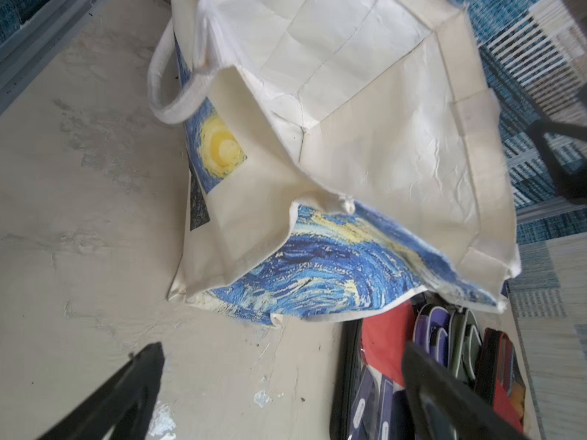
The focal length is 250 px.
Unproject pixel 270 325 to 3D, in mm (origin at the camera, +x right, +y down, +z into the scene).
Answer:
(-32, 136, 340)

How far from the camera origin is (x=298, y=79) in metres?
0.356

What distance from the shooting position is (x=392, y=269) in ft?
0.677

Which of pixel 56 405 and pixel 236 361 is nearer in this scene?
pixel 56 405

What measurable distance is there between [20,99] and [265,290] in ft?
1.166

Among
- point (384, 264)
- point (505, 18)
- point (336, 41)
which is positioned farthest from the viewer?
point (505, 18)

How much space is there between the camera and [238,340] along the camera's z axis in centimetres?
32.0

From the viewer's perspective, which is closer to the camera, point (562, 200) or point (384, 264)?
point (384, 264)

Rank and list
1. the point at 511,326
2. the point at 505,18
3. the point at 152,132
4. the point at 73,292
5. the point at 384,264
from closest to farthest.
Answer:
the point at 384,264 < the point at 73,292 < the point at 152,132 < the point at 505,18 < the point at 511,326

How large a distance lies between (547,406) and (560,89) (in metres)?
0.726

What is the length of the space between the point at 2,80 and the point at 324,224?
0.427 meters

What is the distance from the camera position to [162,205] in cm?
32.4

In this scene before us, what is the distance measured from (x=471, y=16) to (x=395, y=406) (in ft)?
1.947

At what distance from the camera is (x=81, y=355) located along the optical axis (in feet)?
0.795

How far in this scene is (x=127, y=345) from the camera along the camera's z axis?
0.864 ft

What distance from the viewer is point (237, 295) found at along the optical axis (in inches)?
10.13

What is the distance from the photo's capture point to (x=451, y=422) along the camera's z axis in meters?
0.069

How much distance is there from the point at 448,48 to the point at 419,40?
1.25 inches

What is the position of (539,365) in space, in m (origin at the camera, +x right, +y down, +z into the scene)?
(0.676, 0.373, 0.698)

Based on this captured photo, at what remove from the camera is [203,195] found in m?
0.224

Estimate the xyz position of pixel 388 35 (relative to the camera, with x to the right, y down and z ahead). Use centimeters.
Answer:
(10.6, -19.3, 27.4)

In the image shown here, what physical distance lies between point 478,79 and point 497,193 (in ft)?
0.371

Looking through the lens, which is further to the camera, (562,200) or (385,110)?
(562,200)
